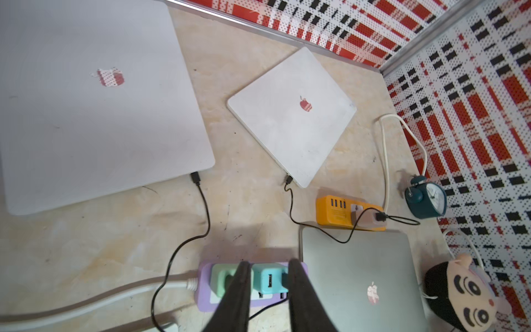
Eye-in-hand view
In the wrist camera image, the vertical offset of the teal charger at (x=267, y=280) from the gripper's pointing line is 121 mm down.
The teal charger at (x=267, y=280) lies at roughly 214 mm from the camera.
